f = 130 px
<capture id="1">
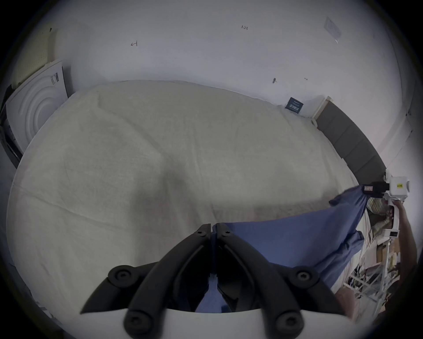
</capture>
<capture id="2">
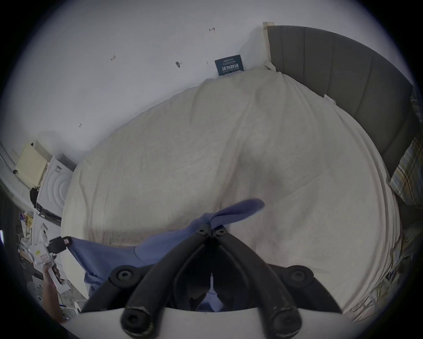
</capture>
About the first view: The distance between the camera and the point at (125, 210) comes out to 18.0 cm.
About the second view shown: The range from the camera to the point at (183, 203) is 28.4 cm.
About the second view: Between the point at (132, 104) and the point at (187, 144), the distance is 69.9 cm.
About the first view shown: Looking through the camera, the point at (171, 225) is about 18.9 cm away.
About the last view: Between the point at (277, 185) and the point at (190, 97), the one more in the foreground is the point at (277, 185).
